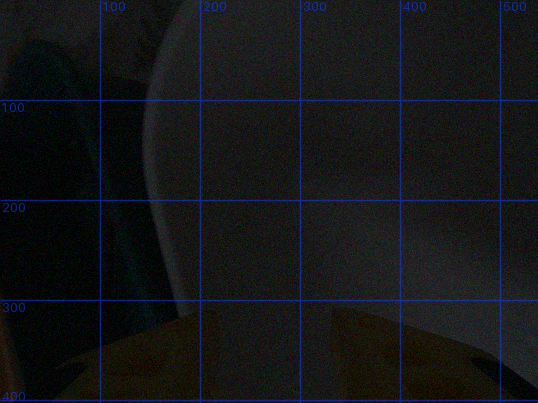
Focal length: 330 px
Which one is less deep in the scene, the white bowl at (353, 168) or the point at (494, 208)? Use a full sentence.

Weighing the white bowl at (353, 168) against the point at (494, 208) for camera distance, the nearer is the point at (494, 208).

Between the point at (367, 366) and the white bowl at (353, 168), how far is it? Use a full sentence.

Measured in 3D, the distance from the white bowl at (353, 168) to the point at (367, 366) is 0.080 metres.

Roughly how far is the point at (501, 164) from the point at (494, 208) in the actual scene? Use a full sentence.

A string stretched from the point at (501, 164) to the point at (494, 208) would measure 0.014 metres.

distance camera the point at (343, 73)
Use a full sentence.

The point at (343, 73) has a depth from the camera of 0.126 metres.

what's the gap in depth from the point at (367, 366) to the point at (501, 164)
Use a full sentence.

The point at (501, 164) sits deeper in the scene than the point at (367, 366), by 0.037 metres.

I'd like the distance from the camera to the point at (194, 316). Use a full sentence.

The point at (194, 316) has a depth from the camera of 0.085 metres.

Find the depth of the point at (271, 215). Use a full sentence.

The scene depth at the point at (271, 215) is 0.138 metres.

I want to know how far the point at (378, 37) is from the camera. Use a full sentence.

The point at (378, 37) lies at roughly 0.119 metres from the camera.

